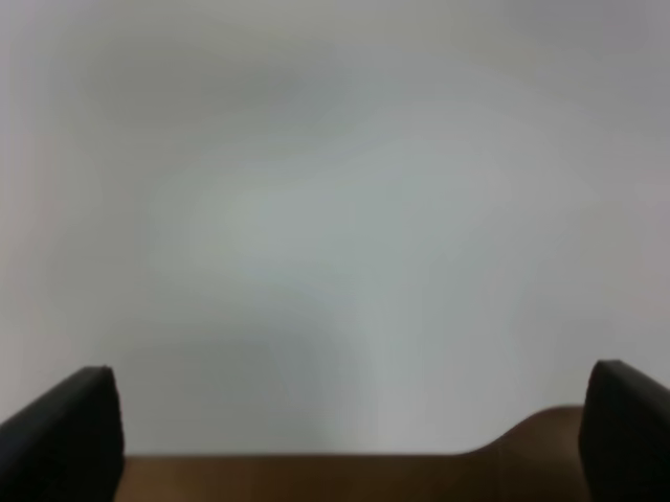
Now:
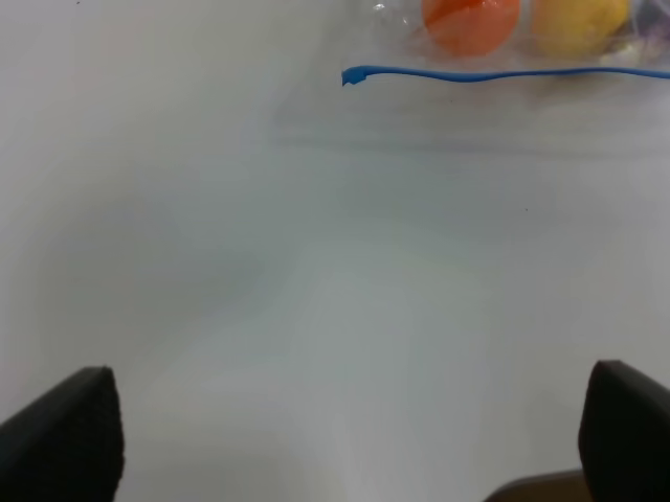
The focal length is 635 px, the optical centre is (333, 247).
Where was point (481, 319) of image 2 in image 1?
[564, 232]
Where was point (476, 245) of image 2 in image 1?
[577, 143]
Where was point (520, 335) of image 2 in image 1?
[605, 256]
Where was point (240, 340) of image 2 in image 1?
[288, 219]
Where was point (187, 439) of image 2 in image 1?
[224, 317]
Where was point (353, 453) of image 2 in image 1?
[396, 356]
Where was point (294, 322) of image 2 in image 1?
[351, 207]
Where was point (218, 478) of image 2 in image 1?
[252, 360]
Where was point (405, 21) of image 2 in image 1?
out of view
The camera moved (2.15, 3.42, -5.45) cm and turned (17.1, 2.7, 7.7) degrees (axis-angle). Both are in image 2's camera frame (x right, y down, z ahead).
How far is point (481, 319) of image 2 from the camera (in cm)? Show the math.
Same point in image 1: (564, 232)
Lens distortion: small
With the camera's turn undone = (564, 232) rotated by (-17.1, -2.7, -7.7) degrees = (546, 394)
Shift in y = 394 - 319 = 75 px
Pixels from centre = 394 - 247 = 147 px
Depth = (focal length * move down - pixels from centre * move ahead) / shift = (635 * 3.42 - 147 * (-5.45)) / 75 = (2171.7 - (-801.15)) / 75 = 2972.85 / 75 = 39.6 cm
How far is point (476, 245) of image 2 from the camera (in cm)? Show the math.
Same point in image 1: (577, 143)
Lens distortion: small
With the camera's turn undone = (577, 143) rotated by (-17.1, -2.7, -7.7) degrees = (538, 305)
Shift in x = 538 - 476 = 62 px
Pixels from centre = 538 - 333 = 205 px
Depth = (focal length * move right - pixels from centre * move ahead) / shift = (635 * 2.15 - 205 * (-5.45)) / 62 = (1365.25 - (-1117.25)) / 62 = 2482.5 / 62 = 40.0 cm
